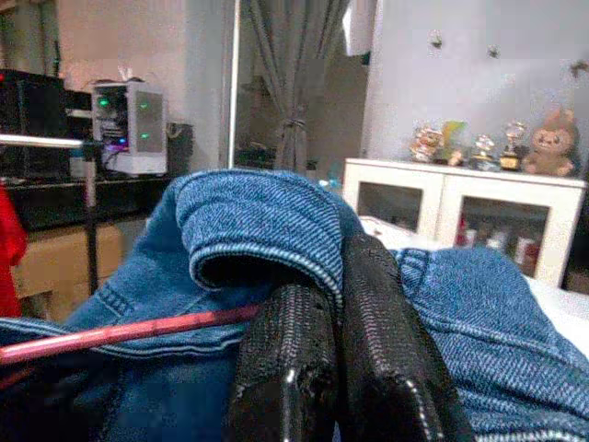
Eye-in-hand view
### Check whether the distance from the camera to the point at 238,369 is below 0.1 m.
yep

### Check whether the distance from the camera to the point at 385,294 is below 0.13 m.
yep

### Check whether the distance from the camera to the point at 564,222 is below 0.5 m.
nope

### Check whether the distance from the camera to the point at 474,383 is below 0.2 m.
yep

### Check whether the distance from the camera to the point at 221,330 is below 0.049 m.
nope

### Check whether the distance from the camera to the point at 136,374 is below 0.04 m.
nope

